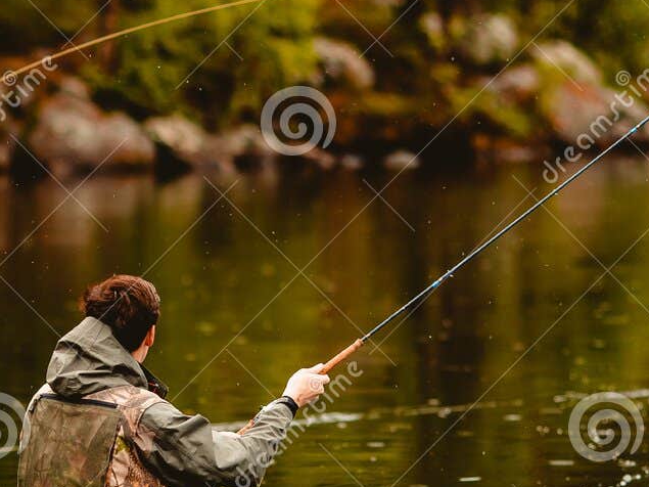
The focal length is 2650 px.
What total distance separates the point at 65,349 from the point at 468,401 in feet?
28.0

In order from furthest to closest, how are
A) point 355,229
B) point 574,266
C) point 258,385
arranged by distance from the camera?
point 355,229, point 574,266, point 258,385

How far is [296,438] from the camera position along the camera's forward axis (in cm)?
1663

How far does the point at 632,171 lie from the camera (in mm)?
53985

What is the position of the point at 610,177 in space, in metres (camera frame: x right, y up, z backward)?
(5.53, 1.27, -51.90)

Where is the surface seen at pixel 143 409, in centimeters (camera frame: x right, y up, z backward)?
(-70, -64, -1022)

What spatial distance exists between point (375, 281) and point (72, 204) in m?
14.8

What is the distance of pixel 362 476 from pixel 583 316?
1018 centimetres

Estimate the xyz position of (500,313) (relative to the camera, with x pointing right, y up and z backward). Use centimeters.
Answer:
(167, -67, -2543)

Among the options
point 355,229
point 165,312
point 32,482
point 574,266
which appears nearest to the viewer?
point 32,482

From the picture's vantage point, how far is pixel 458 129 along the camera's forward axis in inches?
2259

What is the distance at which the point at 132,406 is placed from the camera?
1023 cm

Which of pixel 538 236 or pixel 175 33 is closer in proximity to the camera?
pixel 538 236

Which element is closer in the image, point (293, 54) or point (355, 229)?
point (355, 229)

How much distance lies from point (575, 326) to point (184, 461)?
14.1 m

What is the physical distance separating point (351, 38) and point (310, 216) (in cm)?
2067

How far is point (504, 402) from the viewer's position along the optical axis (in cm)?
1867

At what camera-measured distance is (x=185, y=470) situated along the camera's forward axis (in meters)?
10.2

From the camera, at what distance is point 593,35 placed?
6103 centimetres

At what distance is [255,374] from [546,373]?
7.34 ft

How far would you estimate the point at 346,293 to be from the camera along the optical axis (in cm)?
2757

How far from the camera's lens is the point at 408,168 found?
54091mm

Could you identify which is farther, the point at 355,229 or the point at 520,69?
the point at 520,69
